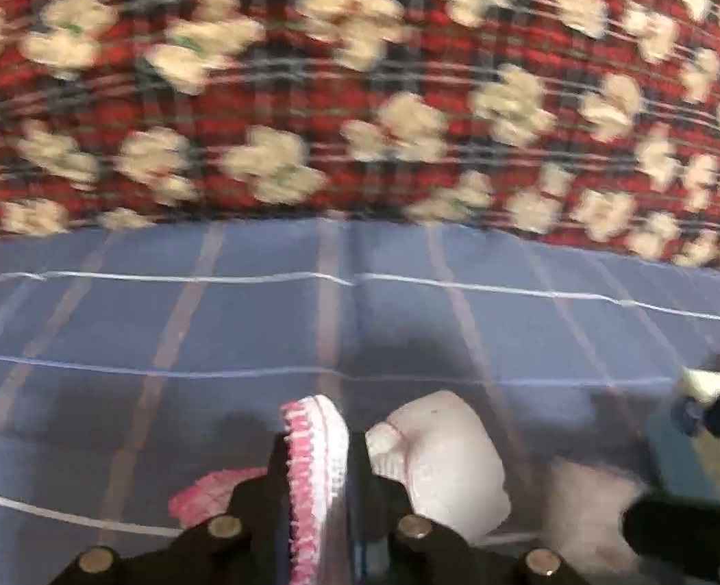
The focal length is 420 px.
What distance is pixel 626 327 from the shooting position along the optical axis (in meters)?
0.284

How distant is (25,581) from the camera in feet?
0.294

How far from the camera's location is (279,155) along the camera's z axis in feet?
1.011

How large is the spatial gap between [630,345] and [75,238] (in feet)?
1.526

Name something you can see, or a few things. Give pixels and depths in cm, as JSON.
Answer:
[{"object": "blue checked cloth", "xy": [92, 366], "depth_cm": 19.1}]

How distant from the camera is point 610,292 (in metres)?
0.326

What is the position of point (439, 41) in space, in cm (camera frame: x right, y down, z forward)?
(6.1, -18.5, 26.4)

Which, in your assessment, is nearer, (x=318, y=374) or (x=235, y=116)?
(x=318, y=374)

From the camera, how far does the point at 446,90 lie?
0.954ft

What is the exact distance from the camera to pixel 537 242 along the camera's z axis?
0.377 m

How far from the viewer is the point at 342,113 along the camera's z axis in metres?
0.293

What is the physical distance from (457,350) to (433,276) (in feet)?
0.251

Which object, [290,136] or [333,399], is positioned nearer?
[333,399]

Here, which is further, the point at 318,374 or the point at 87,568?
the point at 318,374

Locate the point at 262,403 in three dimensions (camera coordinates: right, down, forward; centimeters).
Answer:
(-4.5, 5.1, 18.7)

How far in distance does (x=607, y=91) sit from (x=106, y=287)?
0.440 m

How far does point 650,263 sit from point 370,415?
0.415m

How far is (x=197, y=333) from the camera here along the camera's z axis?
224mm
